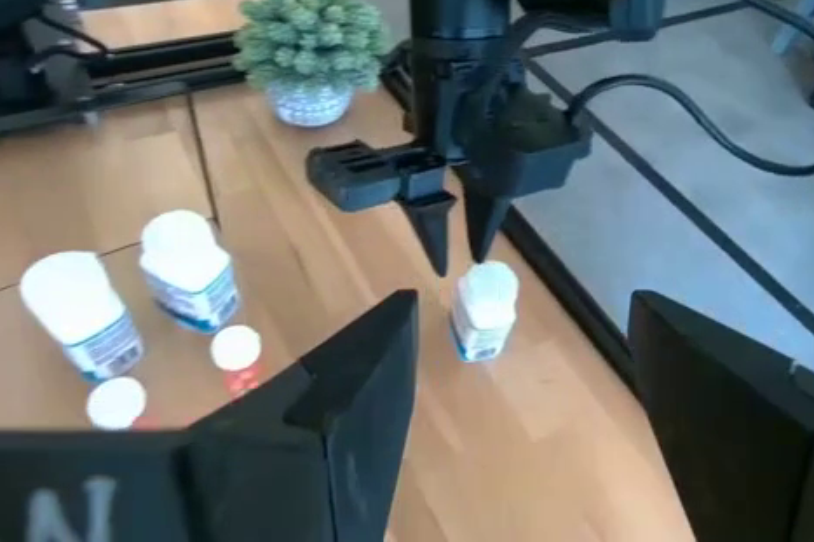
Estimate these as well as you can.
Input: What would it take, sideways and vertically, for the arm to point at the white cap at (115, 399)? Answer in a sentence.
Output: The sideways and vertical offset from the gripper's axis to the white cap at (115, 399) is 0.201 meters left and 0.138 meters down.
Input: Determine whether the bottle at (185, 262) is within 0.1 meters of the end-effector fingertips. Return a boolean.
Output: false
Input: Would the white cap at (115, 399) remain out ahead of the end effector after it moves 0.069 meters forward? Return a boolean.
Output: true
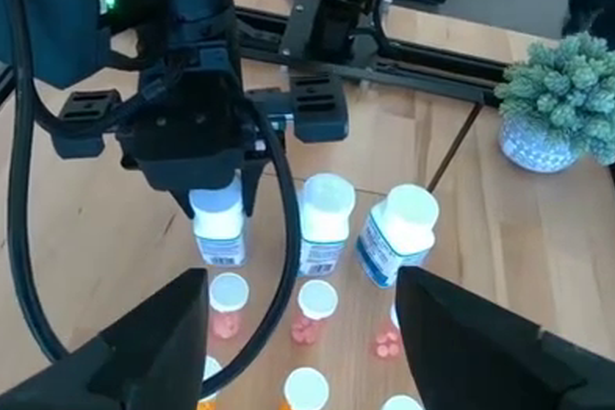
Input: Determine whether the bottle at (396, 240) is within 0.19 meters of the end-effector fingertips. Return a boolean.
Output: false
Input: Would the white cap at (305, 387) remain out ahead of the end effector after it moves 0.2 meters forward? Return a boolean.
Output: false
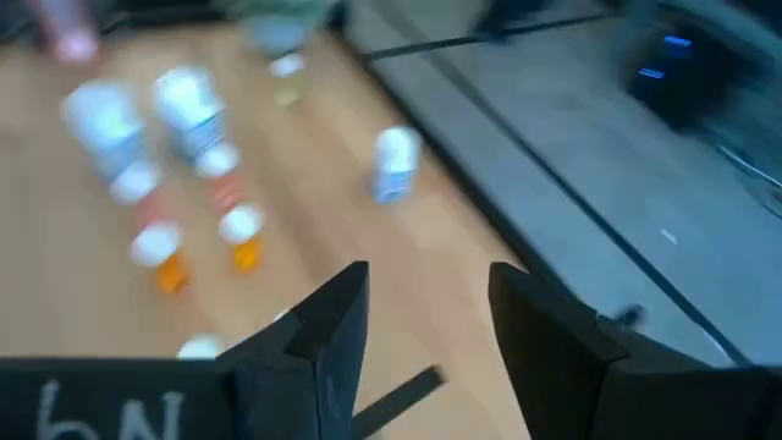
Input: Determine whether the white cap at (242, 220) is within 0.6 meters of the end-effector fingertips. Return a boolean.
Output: true
